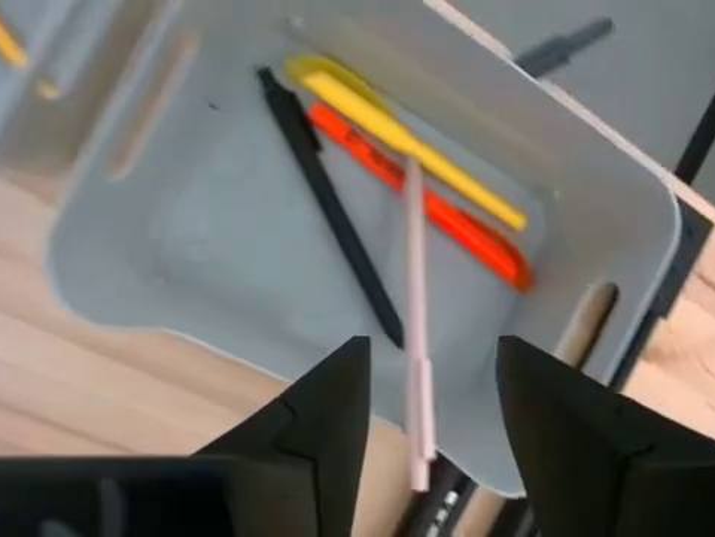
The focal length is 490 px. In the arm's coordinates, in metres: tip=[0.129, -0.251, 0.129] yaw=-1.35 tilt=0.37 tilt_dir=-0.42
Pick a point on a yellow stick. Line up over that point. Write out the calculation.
Yellow stick: at (407, 142)
Going straight down, the gripper lands at: (355, 293)
Offset right in the image ≈ 0.022 m
Offset up in the image ≈ 0.073 m
Image right, in the arm's axes = (cos(yaw), sin(yaw)) = (cos(-1.35), sin(-1.35)) = (0.219, -0.976)
Image up, in the arm's axes = (-sin(yaw), cos(yaw)) = (0.976, 0.219)
Move = offset right × image right + offset up × image up = 0.022 × (0.219, -0.976) + 0.073 × (0.976, 0.219) = (0.076, -0.005) m
Goal = tip + move = (0.129, -0.251) + (0.076, -0.005) = (0.205, -0.256) m
Distance to move = √(0.076² + (-0.005)²) = 0.076 m
Lined up before moving (within 0.02 m)? 0.076 ≥ 0.02, so no
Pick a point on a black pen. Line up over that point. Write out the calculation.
Black pen: at (332, 209)
Going straight down, the gripper lands at: (355, 293)
Offset right in the image ≈ -0.012 m
Offset up in the image ≈ 0.041 m
Image right, in the arm's axes = (cos(yaw), sin(yaw)) = (cos(-1.35), sin(-1.35)) = (0.219, -0.976)
Image up, in the arm's axes = (-sin(yaw), cos(yaw)) = (0.976, 0.219)
Move = offset right × image right + offset up × image up = -0.012 × (0.219, -0.976) + 0.041 × (0.976, 0.219) = (0.037, 0.021) m
Goal = tip + move = (0.129, -0.251) + (0.037, 0.021) = (0.166, -0.230) m
Distance to move = √(0.037² + 0.021²) = 0.043 m
Lined up before moving (within 0.02 m)? 0.043 ≥ 0.02, so no
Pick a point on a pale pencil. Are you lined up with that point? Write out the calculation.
Pale pencil: at (414, 299)
Going straight down, the gripper lands at: (355, 293)
Offset right in the image ≈ 0.026 m
Offset up in the image ≈ -0.001 m
Image right, in the arm's axes = (cos(yaw), sin(yaw)) = (cos(-1.35), sin(-1.35)) = (0.219, -0.976)
Image up, in the arm's axes = (-sin(yaw), cos(yaw)) = (0.976, 0.219)
Move = offset right × image right + offset up × image up = 0.026 × (0.219, -0.976) + (-0.001) × (0.976, 0.219) = (0.005, -0.026) m
Goal = tip + move = (0.129, -0.251) + (0.005, -0.026) = (0.134, -0.277) m
Distance to move = √(0.005² + (-0.026)²) = 0.026 m
Lined up (within 0.02 m)? 0.026 ≥ 0.02, so no
